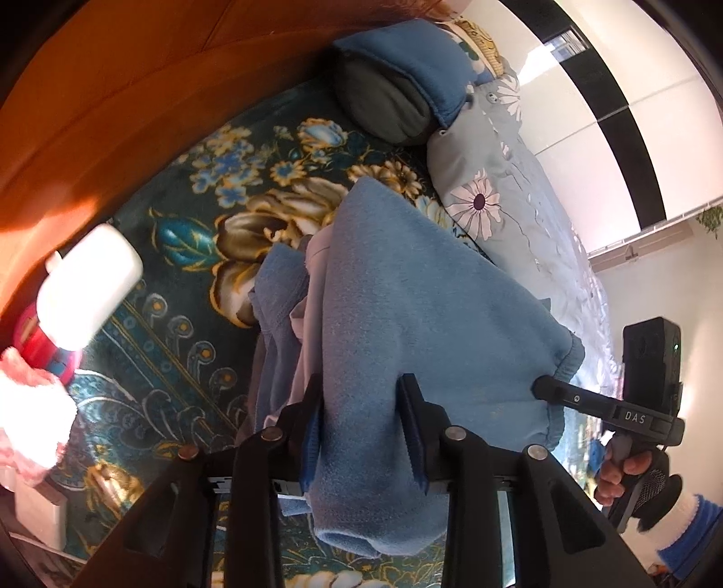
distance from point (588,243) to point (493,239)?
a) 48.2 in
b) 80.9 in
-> b
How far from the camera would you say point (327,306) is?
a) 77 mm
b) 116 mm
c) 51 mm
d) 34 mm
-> b
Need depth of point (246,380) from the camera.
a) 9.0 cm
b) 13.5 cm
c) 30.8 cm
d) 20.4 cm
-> d
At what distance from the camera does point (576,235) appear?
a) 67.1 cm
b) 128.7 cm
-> b
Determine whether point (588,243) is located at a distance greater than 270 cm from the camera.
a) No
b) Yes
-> a
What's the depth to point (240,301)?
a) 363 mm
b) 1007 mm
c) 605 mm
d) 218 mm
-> d
